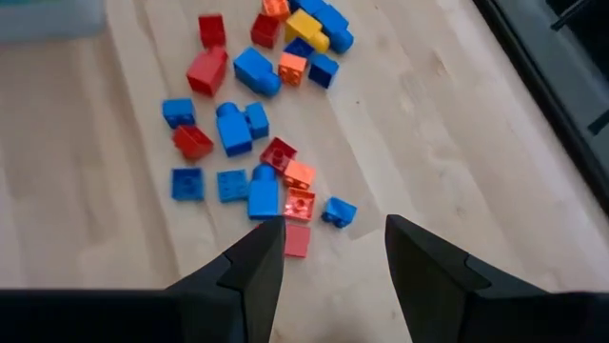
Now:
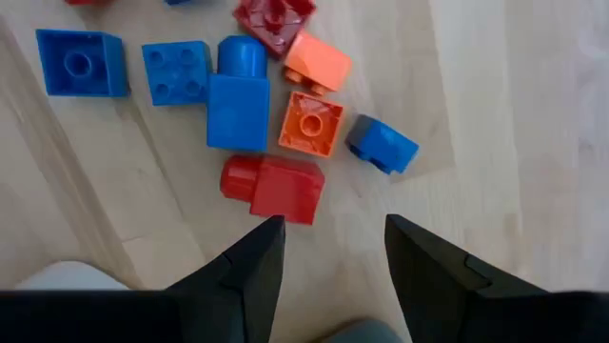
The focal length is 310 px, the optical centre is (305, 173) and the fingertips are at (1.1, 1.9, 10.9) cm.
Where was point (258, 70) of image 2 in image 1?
[272, 177]
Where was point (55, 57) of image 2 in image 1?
[177, 179]
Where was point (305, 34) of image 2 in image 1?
[293, 161]
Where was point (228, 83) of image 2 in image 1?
[259, 183]
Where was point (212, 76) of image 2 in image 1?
[251, 182]
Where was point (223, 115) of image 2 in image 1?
[256, 198]
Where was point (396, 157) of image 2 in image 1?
[346, 214]
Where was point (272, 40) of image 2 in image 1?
[278, 165]
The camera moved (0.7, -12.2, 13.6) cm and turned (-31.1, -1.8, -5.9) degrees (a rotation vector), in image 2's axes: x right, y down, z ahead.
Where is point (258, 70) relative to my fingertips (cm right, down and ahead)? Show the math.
Same point in image 1: (272, 177)
Lens distortion: small
With the camera's turn undone = (272, 177) rotated by (31.1, 1.8, 5.9) degrees = (287, -12)
Parallax in y = -12 - 70 = -82 px
Pixels from centre = -12 - 173 = -185 px
Depth = (focal length · move down - pixels from centre · move ahead) / parallax = (310 · (-12.2) - (-185) · 13.6) / (-82) = (-3782 - (-2516)) / (-82) = -1266 / (-82) = 15.4 cm
Right of the camera = (x - centre x) · depth / focal length = (258 - 305) · 15.4 / 310 = -2.3 cm
Down from the camera = (y - centre y) · depth / focal length = (70 - 173) · 15.4 / 310 = -5.1 cm
From the fingertips = (right, down, depth) - fingertips = (-2.3, -5.1, 15.4) - (1.1, 1.9, 10.9) = (-3.4, -7.0, 4.5) cm
Between the fingers? no
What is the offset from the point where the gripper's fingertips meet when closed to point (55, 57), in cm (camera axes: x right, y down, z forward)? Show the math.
Same point in image 1: (177, 179)
Lens distortion: small
With the camera's turn undone = (177, 179) rotated by (31.1, 1.8, 5.9) degrees = (178, -21)
Parallax in x = 178 - 55 = 123 px
Pixels from centre = 178 - 305 = -127 px
Depth = (focal length · move right - pixels from centre · move ahead) / parallax = (310 · 0.7 - (-127) · 13.6) / 123 = (217 - (-1727.2)) / 123 = 1944.2 / 123 = 15.8 cm
Right of the camera ≈ -12.9 cm
Down from the camera ≈ -6.0 cm
From the fingertips = (right, down, depth) - fingertips = (-12.9, -6.0, 15.8) - (1.1, 1.9, 10.9) = (-14.0, -7.9, 4.9) cm
Between the fingers? no
